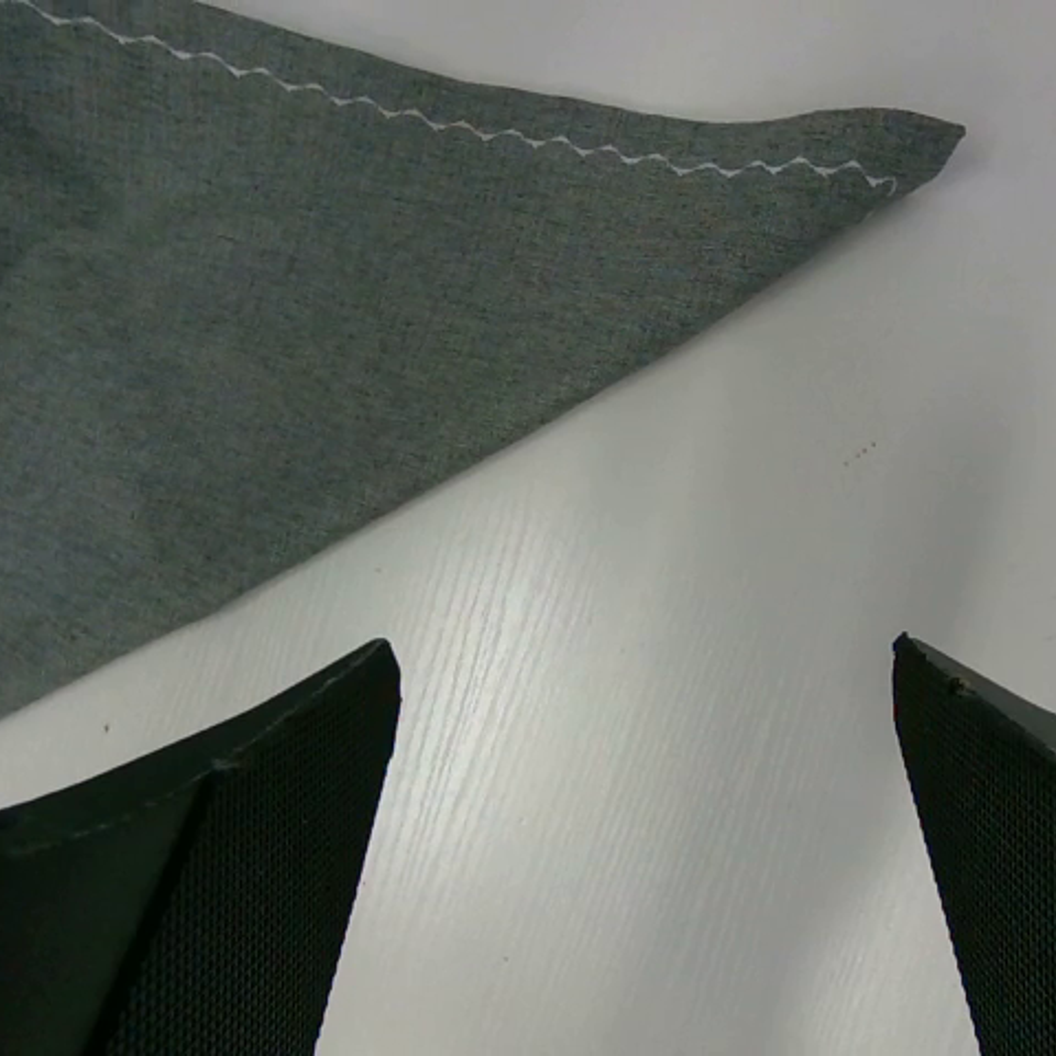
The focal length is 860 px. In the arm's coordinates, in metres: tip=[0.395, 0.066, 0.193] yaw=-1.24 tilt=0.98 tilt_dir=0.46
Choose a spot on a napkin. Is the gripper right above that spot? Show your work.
Napkin: pixel (284, 289)
Spot straight below the gripper: (732, 632)
Error right in the picture ≈ -0.190 m
Error up in the picture ≈ 0.148 m
Picture right, in the arm's axes = (cos(yaw), sin(yaw)) = (cos(-1.24), sin(-1.24)) = (0.325, -0.946)
Picture up, in the arm's axes = (-sin(yaw), cos(yaw)) = (0.946, 0.325)
Move = error right * picture right + error up * picture up = -0.190 * (0.325, -0.946) + 0.148 * (0.946, 0.325) = (0.078, 0.228) m
Goal = tip + move = (0.395, 0.066) + (0.078, 0.228) = (0.473, 0.294) m
Length of the move = sqrt(0.078^2 + 0.228^2) = 0.241 m
Lined up (within 0.02 m)? 0.241 >= 0.02, so no
